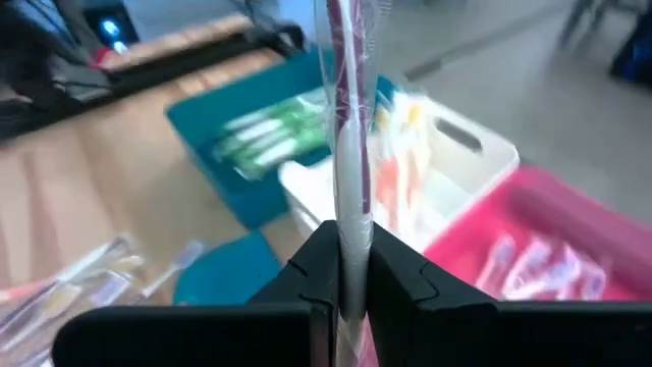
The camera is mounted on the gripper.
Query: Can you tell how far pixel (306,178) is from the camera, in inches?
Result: 12.4
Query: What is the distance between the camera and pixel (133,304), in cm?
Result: 29.5
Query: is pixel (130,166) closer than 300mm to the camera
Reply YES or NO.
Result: NO
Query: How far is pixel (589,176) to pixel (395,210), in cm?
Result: 169.1
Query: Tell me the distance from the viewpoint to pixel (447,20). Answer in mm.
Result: 2703
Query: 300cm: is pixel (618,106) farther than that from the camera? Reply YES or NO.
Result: NO
